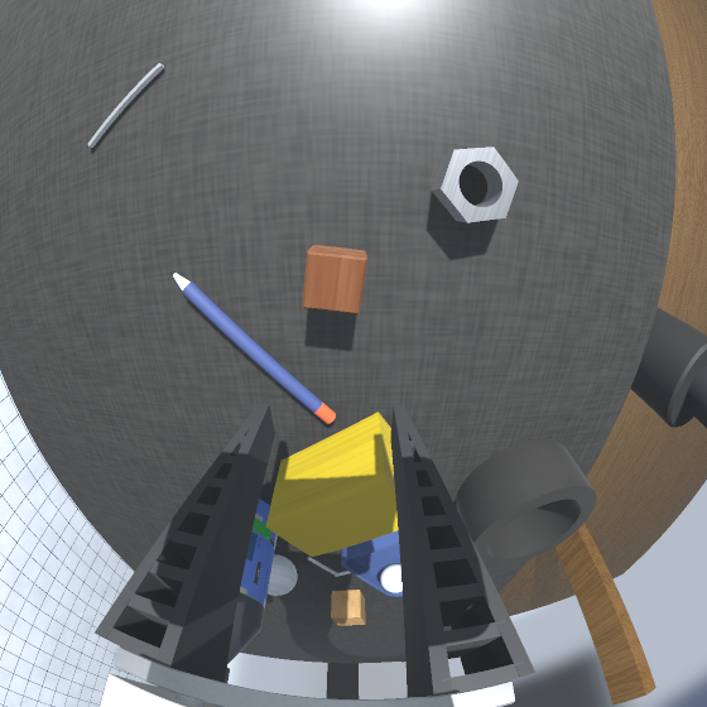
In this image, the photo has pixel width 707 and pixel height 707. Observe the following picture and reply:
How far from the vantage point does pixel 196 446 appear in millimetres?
200

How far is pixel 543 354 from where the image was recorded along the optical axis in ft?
0.551

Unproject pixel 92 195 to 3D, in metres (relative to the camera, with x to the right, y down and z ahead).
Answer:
(-0.148, -0.090, 0.122)

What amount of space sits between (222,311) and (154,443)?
0.422ft

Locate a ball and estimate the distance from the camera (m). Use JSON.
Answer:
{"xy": [282, 576], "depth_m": 0.234}

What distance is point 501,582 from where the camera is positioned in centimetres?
32.3

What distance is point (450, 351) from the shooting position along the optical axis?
167 millimetres

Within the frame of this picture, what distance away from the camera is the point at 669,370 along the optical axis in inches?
6.73

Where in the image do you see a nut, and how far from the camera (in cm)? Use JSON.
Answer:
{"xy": [494, 179], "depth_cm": 11.9}

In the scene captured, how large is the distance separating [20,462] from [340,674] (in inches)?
76.15

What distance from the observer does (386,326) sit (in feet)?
0.527

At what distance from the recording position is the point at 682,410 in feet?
0.562

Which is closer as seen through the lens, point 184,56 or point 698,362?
point 184,56

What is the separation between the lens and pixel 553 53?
0.293 feet

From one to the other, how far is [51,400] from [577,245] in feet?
1.324

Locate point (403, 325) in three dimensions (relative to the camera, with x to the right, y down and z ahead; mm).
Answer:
(25, -14, 160)

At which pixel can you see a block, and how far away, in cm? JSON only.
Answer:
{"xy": [337, 490], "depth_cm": 14.9}

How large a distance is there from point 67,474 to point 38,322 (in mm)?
191

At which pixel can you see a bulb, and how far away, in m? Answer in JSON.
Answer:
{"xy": [392, 578], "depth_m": 0.245}

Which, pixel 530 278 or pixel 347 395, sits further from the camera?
pixel 347 395

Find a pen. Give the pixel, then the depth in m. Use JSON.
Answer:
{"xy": [253, 349], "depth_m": 0.158}

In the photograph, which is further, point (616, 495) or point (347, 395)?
point (616, 495)
